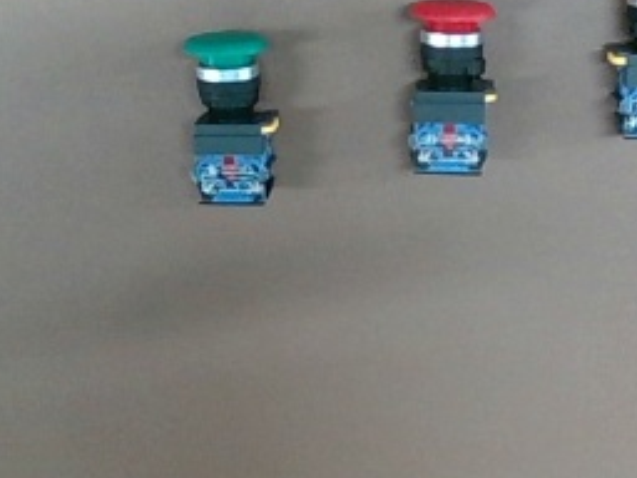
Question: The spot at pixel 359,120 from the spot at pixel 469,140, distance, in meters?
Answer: 0.060

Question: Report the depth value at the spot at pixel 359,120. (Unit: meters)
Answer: 0.476

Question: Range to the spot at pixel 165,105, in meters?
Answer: 0.486

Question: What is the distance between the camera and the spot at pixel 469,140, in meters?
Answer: 0.443

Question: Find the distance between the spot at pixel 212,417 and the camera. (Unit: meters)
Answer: 0.536

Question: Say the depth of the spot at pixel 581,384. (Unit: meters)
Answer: 0.503

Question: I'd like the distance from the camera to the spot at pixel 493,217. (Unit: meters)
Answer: 0.482

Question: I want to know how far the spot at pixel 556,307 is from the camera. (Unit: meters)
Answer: 0.492

